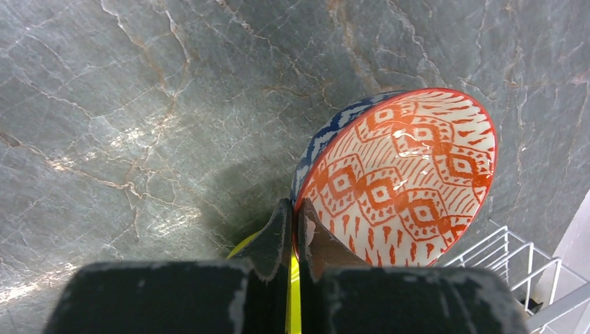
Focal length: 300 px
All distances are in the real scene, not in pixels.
what is distance between the point at (55, 146) and the point at (461, 85) Approx. 26.7 cm
Which is the far one, the point at (55, 146) or the point at (461, 85)? The point at (461, 85)
Give me the direct distance from the point at (263, 110) to the point at (136, 227). Approx. 11.7 cm
Estimate the real-world distance between the point at (355, 39) and the point at (220, 56). Approx. 8.0 cm
